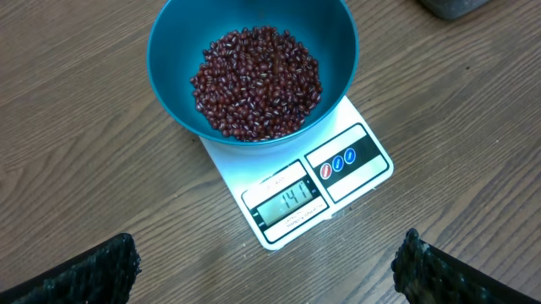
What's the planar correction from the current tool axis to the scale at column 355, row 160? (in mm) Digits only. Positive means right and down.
[83, 55]
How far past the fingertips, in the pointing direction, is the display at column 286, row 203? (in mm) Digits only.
146
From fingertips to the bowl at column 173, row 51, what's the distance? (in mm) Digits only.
213
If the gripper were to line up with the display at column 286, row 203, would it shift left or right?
right
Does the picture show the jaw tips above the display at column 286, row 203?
no
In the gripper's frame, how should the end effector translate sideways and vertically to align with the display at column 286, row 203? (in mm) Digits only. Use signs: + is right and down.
[15, 88]
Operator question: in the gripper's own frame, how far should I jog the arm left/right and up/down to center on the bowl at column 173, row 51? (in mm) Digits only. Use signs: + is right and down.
[-87, -46]
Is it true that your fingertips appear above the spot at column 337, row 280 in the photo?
yes
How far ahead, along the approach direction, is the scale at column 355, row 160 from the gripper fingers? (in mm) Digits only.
171
